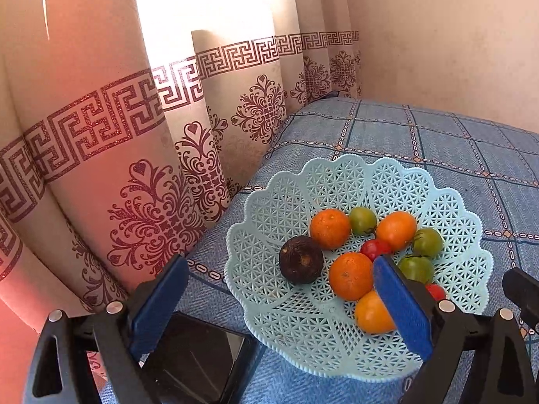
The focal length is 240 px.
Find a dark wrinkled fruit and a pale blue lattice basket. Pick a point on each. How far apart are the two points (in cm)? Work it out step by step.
Dark wrinkled fruit: at (301, 260), depth: about 19.3 cm
Pale blue lattice basket: at (306, 323), depth: about 16.4 cm
Offset in the image plane: about 4.5 cm
Depth offset = 19.3 - 16.4 = 2.9 cm
Straight-line distance = sqrt(offset in the image plane^2 + depth offset^2) = sqrt(4.5^2 + 2.9^2) = 5.4 cm
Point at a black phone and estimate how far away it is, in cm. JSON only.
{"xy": [195, 371], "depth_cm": 13.7}
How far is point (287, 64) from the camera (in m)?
0.495
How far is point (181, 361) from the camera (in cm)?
14.3
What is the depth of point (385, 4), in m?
0.784
